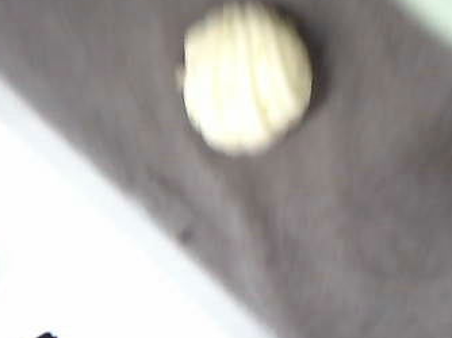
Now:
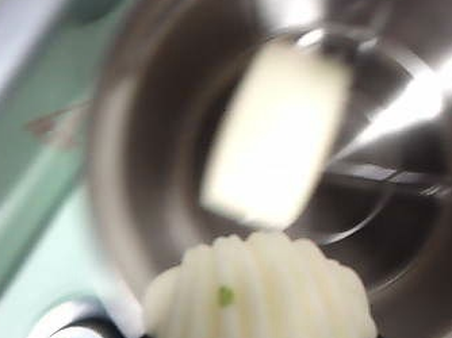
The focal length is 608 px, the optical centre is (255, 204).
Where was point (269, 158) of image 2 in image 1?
out of view
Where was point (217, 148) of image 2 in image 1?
out of view
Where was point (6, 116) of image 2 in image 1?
out of view
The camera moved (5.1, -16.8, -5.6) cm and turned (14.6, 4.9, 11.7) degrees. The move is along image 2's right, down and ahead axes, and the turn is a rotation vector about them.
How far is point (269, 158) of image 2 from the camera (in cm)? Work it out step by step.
Match in image 1: out of view, so can't triangulate
Depth ≈ 21.0 cm
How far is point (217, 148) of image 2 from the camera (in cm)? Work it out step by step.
Match in image 1: out of view, so can't triangulate
Depth ≈ 21.7 cm
